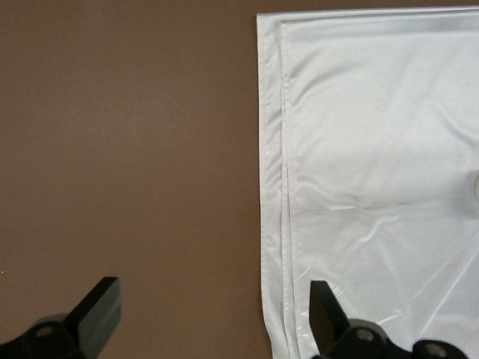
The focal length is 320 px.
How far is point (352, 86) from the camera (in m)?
0.596
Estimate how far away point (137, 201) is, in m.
0.617
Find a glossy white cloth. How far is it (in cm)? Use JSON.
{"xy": [380, 105], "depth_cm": 60.1}
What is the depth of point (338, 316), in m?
0.117
